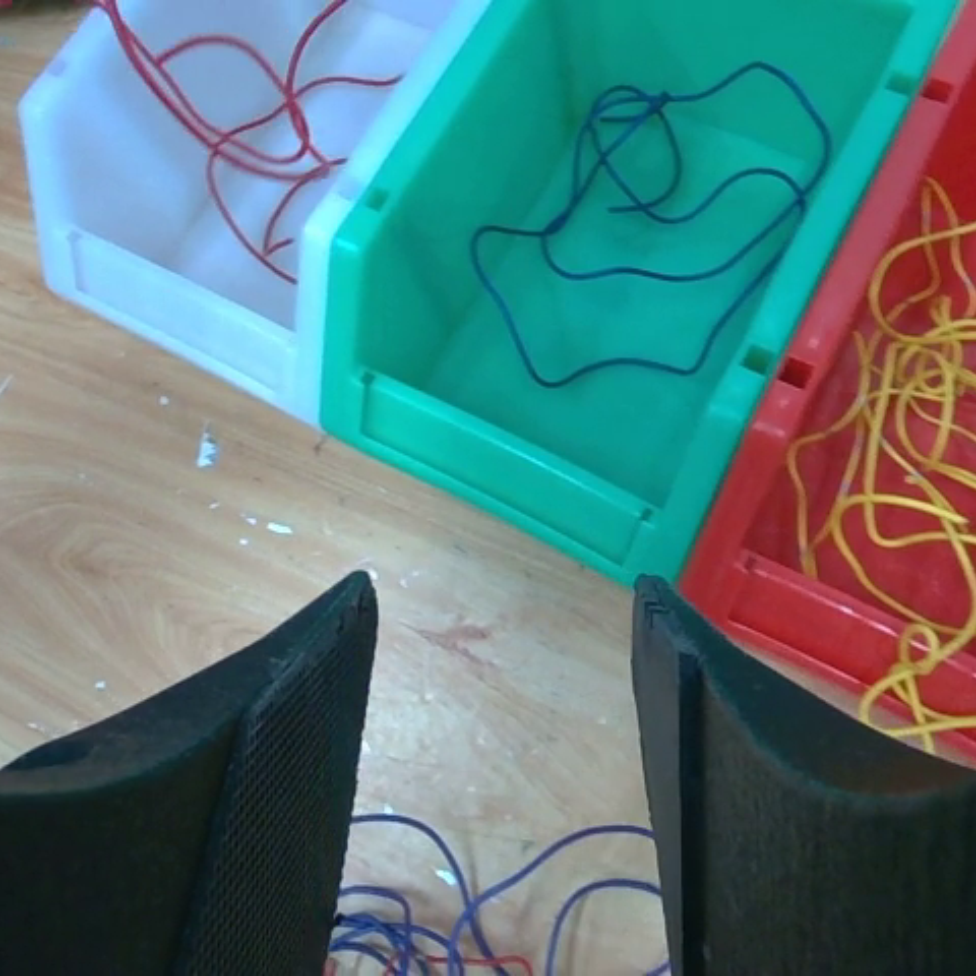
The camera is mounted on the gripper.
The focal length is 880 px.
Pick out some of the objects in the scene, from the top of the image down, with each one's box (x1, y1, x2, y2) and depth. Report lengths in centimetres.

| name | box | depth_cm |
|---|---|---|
| green plastic bin | [323, 0, 956, 584] | 28.6 |
| white plastic bin | [18, 0, 488, 425] | 31.5 |
| blue cord | [470, 61, 832, 388] | 32.4 |

